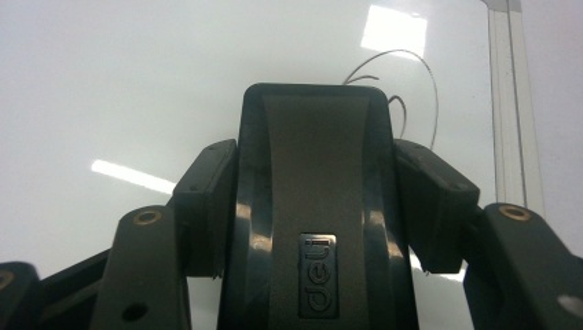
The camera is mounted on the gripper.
Let me know the depth of the point at 153,193.
Answer:
12.1 centimeters.
Estimate the distance from the camera to the point at 466,95.
Answer:
14.7 centimeters.
i need the depth for the point at 68,74
Answer:
14.5 centimeters.
Can you tell if the point at 83,286 is closer to the camera than the point at 497,66?
Answer:
Yes.
Give me the depth of the point at 580,183.
Answer:
13.1 centimeters.
Any idea how far the point at 83,286 is from the point at 68,74?
Answer:
12.6 centimeters.
Give me the range from the camera to the point at 448,231.
Answer:
7.1 centimeters.
